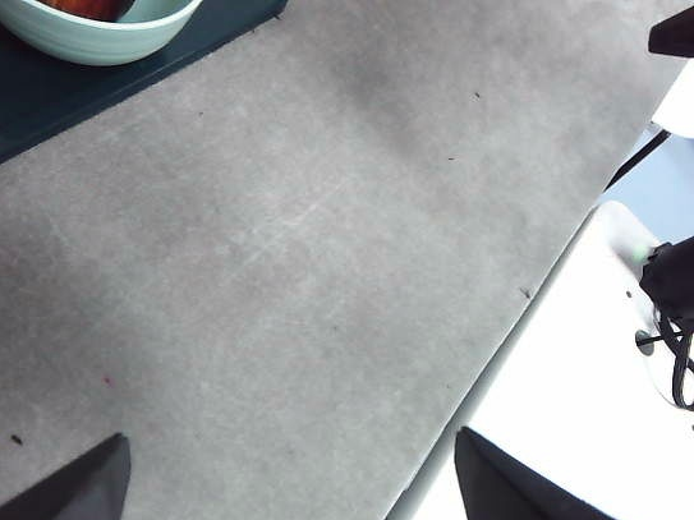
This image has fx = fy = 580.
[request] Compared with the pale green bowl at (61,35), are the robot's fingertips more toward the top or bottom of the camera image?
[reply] Bottom
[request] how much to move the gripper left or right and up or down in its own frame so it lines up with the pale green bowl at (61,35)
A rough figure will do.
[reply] Left: 4 inches and up: 4 inches
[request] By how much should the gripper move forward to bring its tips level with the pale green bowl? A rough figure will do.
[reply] 7 inches
